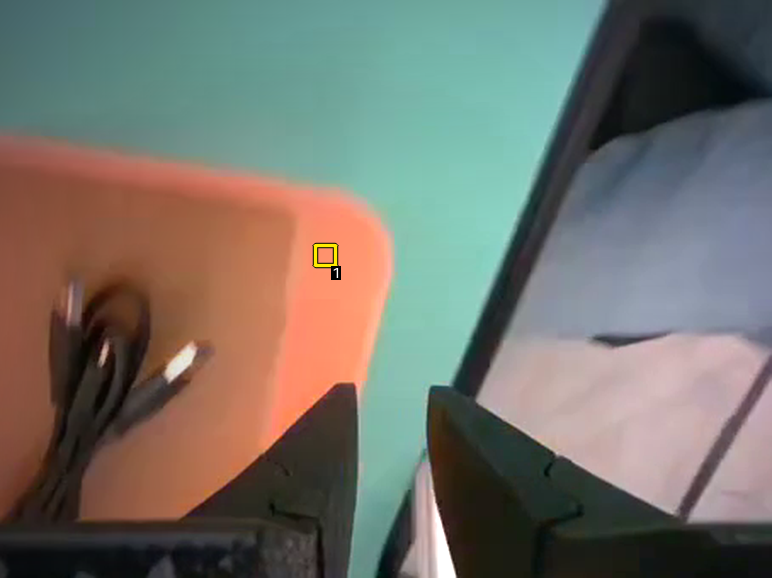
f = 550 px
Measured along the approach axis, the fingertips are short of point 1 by 13.3 cm.
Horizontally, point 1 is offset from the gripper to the left.
